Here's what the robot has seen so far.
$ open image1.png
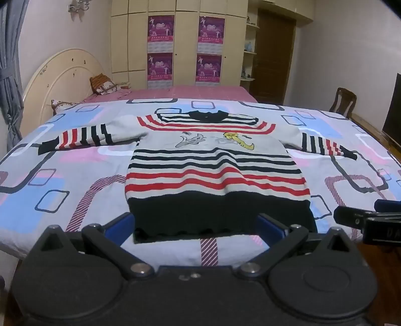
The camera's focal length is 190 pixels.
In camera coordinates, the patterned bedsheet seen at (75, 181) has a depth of sixteen inches.
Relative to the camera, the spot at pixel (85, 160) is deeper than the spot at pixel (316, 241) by fifteen inches.
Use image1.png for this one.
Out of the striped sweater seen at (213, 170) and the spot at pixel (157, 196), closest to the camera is the spot at pixel (157, 196).
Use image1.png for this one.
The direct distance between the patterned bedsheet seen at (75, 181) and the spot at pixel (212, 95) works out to sixty-six inches.
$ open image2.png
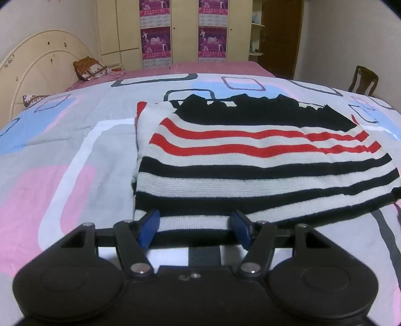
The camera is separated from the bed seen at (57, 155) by nine inches.
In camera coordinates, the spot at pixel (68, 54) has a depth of forty-three inches.
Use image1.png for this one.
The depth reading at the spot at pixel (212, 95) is seventy inches.
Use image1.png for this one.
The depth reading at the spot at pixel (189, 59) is ninety-three inches.
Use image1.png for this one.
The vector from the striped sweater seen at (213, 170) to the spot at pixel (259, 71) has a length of one hundred twenty-eight inches.
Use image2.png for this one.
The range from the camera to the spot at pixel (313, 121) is eleven inches.
